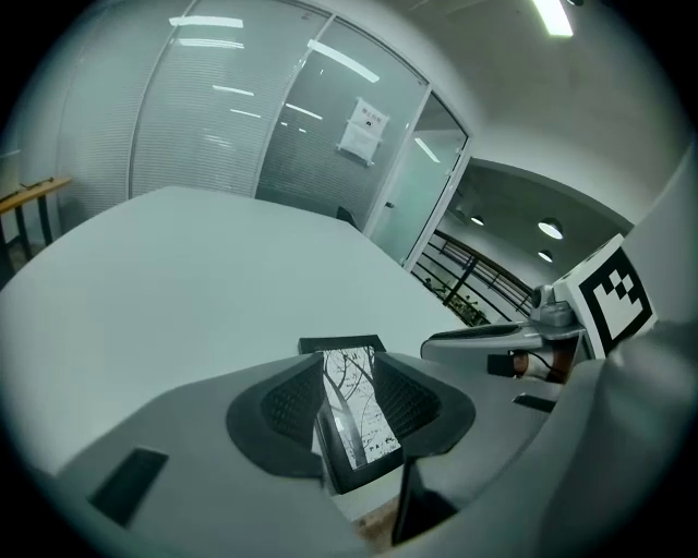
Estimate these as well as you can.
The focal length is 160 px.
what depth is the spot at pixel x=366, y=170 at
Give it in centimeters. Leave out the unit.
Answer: 136.2
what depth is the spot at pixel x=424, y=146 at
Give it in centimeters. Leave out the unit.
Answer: 156.0
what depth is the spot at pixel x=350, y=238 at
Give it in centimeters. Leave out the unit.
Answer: 70.0
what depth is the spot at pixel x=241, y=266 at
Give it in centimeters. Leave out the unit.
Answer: 27.1
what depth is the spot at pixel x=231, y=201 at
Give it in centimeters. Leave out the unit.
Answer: 58.1
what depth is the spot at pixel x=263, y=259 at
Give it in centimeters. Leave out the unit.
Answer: 31.8
